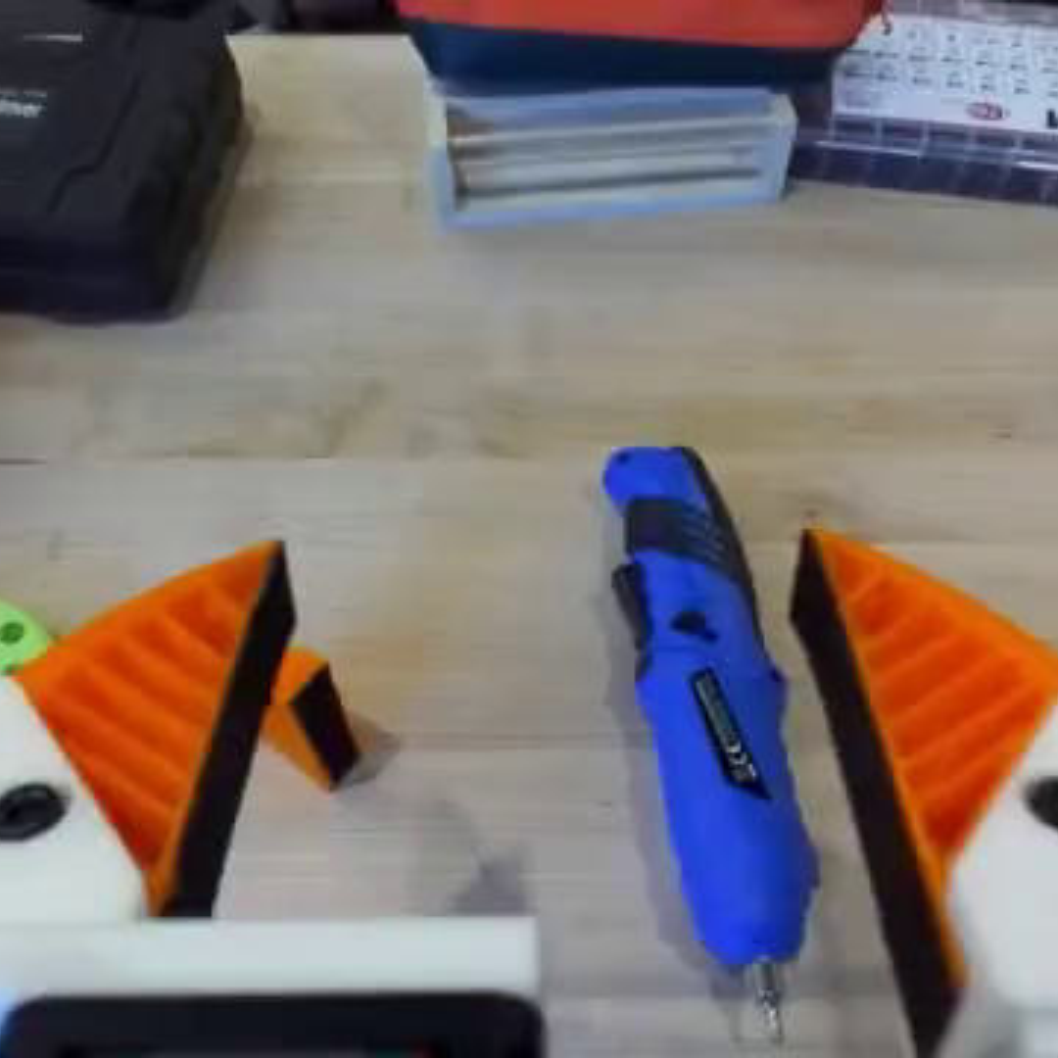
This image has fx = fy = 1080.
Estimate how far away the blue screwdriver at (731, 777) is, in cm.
40.6
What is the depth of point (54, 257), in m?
0.490
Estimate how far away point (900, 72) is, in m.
0.577
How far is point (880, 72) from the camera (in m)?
0.577
